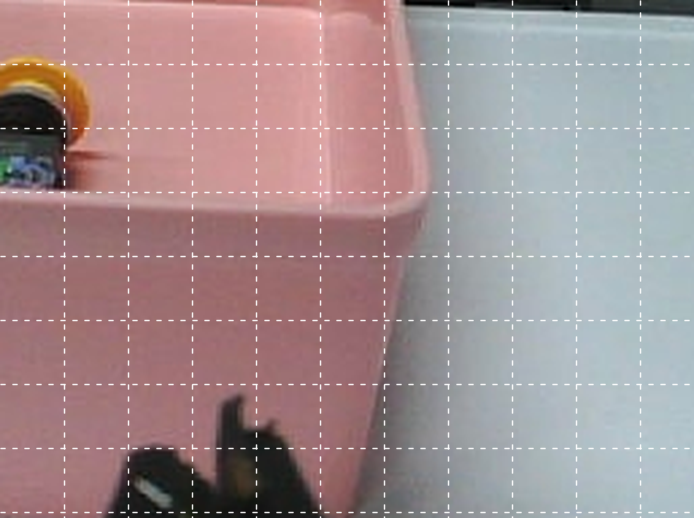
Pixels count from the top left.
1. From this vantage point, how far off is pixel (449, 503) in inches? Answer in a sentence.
The z-distance from the camera to pixel (449, 503) is 13.6 inches.
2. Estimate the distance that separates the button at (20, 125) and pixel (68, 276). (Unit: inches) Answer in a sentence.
distance from the button at (20, 125) to pixel (68, 276) is roughly 6.3 inches
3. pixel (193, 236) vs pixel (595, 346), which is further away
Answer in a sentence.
In terms of distance to the camera, between pixel (193, 236) and pixel (595, 346) the larger belongs to pixel (595, 346).
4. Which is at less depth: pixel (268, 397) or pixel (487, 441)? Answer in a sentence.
The nearer to the camera, of pixel (268, 397) and pixel (487, 441), is pixel (268, 397).
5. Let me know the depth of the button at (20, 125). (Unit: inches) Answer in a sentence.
The depth at the button at (20, 125) is 16.5 inches.
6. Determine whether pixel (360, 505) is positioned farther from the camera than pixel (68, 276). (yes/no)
yes
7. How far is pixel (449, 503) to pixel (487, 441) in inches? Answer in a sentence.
The 3D distance between pixel (449, 503) and pixel (487, 441) comes to 1.0 inches.
